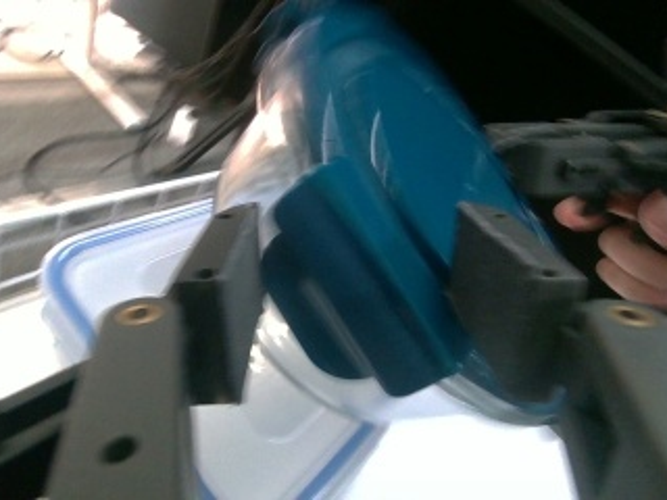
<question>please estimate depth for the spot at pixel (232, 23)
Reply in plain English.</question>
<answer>Estimated at 158.8 centimetres.</answer>
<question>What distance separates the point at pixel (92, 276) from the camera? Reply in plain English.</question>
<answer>The camera is 15.7 centimetres from the point at pixel (92, 276).</answer>
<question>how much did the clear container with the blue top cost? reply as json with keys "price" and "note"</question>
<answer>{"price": null, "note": "can't tell the price from the photo"}</answer>
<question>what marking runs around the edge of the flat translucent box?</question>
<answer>a blue stripe</answer>
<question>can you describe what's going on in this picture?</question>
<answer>dark grey gripper jaws are on either side of a blue part on a clear, rounded container, which looks blurry. under it there's a see-through box with a coloured rim on a bright white surface. some dark cables are in the background, and someone's fingers are holding a dark device on the right.</answer>
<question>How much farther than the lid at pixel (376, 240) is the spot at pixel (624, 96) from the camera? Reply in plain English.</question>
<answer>By about 90.2 centimetres.</answer>
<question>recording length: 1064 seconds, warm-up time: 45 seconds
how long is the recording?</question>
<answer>1064 seconds</answer>
